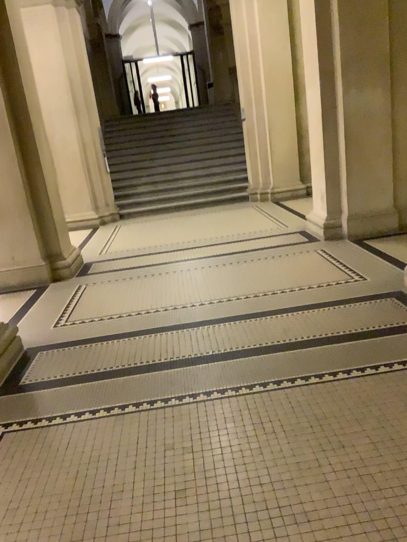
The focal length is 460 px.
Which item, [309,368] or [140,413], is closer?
[140,413]

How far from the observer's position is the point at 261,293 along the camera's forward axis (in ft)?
13.2

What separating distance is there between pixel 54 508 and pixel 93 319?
6.98 ft

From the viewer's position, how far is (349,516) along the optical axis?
165cm

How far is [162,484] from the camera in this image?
1.94 m

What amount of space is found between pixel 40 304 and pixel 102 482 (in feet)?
9.02

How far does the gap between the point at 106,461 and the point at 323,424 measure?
1032mm

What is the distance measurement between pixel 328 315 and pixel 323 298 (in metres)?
0.37

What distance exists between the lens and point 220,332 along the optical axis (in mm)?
3339

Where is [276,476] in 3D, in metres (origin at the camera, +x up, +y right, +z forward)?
(-0.85, 0.30, 1.90)

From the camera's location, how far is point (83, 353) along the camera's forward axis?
329 centimetres

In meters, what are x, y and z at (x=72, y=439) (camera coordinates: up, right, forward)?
(-0.85, -0.66, 2.33)

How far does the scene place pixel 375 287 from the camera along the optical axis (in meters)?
3.81

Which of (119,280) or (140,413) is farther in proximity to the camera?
(119,280)

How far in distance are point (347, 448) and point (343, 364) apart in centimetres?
73

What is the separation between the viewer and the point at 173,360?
9.91 feet

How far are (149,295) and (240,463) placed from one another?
2495 mm

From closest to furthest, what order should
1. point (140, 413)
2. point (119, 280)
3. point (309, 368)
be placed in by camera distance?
1. point (140, 413)
2. point (309, 368)
3. point (119, 280)

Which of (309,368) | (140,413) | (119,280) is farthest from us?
(119,280)

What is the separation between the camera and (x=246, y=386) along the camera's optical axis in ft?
8.58

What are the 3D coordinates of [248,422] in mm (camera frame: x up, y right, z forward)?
(-749, 223, 2272)

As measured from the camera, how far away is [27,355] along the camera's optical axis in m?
3.36
